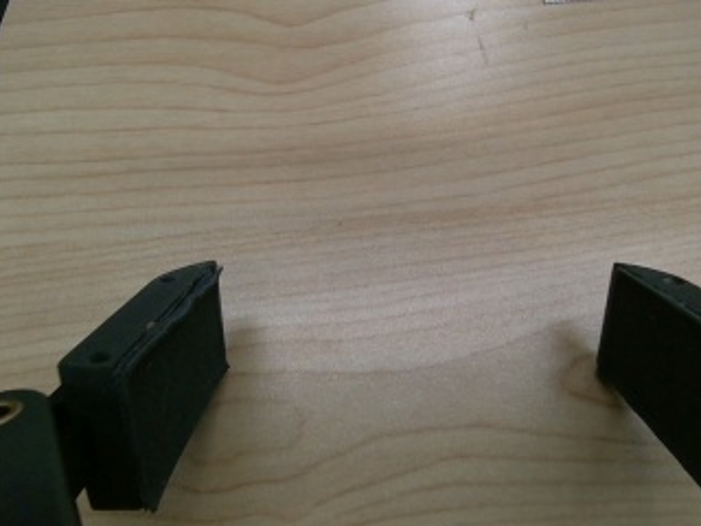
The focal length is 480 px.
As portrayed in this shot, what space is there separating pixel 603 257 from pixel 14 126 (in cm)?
15.9

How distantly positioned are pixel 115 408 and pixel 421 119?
102 mm

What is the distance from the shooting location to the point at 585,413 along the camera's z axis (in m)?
0.095

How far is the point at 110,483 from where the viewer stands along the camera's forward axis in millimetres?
66

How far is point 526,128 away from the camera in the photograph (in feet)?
0.418

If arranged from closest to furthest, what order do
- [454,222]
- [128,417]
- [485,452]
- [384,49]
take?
1. [128,417]
2. [485,452]
3. [454,222]
4. [384,49]

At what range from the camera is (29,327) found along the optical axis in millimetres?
109

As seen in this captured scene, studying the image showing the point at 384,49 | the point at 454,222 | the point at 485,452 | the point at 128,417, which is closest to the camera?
the point at 128,417

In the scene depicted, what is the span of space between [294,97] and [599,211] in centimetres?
8.7

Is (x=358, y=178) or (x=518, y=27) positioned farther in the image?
(x=518, y=27)

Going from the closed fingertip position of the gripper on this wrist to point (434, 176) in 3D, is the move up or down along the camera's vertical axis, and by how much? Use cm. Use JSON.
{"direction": "up", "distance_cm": 3.0}

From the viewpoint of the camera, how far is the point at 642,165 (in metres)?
0.121

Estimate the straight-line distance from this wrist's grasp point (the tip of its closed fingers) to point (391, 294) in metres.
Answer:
0.007

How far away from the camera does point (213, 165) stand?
0.126m

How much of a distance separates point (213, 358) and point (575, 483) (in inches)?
2.88

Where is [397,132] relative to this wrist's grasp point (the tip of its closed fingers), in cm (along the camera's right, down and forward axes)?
(-0.2, -4.3, 1.5)

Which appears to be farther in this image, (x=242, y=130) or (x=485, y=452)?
(x=242, y=130)

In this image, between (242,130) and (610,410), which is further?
(242,130)

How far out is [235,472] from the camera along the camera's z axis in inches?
3.70

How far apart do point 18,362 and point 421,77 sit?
4.86 inches

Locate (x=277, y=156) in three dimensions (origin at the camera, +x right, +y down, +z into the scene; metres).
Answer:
(-0.019, -0.028, 0.126)

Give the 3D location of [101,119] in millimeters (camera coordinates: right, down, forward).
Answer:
(-69, -40, 134)

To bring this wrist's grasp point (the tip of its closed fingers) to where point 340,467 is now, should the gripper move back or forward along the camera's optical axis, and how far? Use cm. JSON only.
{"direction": "back", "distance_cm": 2.0}

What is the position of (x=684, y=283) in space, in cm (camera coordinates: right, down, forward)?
(5.5, 0.3, 7.5)

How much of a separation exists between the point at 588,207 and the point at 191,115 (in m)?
0.108

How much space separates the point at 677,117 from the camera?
0.417 feet

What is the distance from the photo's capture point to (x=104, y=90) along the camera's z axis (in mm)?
139
